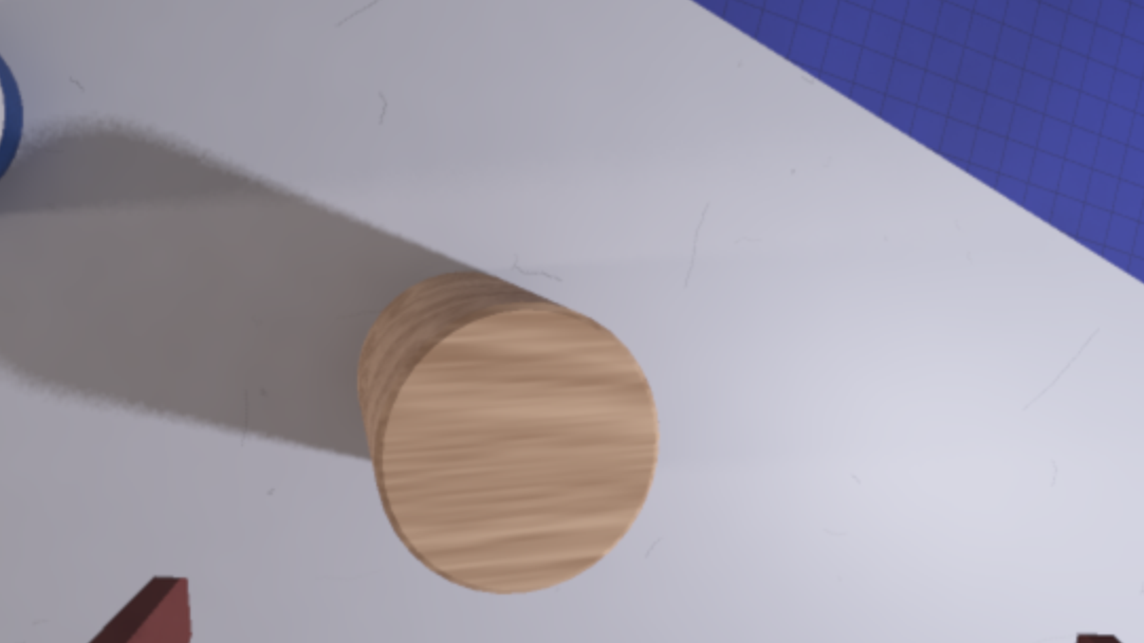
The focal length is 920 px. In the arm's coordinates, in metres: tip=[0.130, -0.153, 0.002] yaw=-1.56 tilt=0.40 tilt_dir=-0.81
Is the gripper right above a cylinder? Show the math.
Cylinder: at (504, 432)
Where the gripper would land: (505, 465)
Gap right in the image ~ -0.001 m
Gap up in the image ~ 0.007 m
Image right, in the arm's axes = (cos(yaw), sin(yaw)) = (cos(-1.56), sin(-1.56)) = (0.011, -1.000)
Image up, in the arm's axes = (-sin(yaw), cos(yaw)) = (1.000, 0.011)
Move = gap right * image right + gap up * image up = -0.001 * (0.011, -1.000) + 0.007 * (1.000, 0.011) = (0.007, 0.001) m
Target = tip + move = (0.130, -0.153) + (0.007, 0.001) = (0.137, -0.152) m
Distance to move = sqrt(0.007**2 + 0.001**2) = 0.007 m
Lined up (within 0.02 m)? 0.007 < 0.02, so yes
